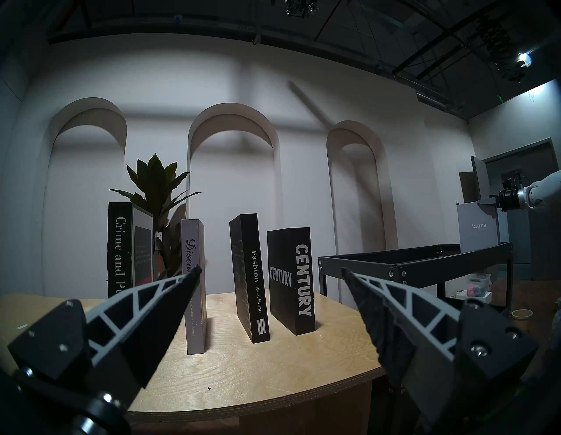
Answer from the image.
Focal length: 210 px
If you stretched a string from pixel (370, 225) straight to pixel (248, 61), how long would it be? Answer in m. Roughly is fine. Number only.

2.1

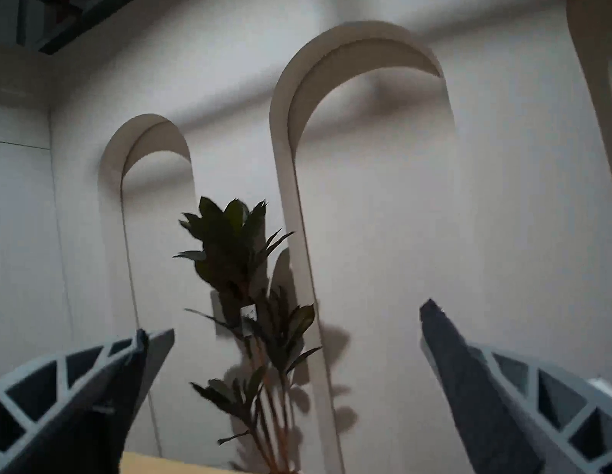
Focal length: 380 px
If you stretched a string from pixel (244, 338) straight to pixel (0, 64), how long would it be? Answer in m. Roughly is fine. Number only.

2.4

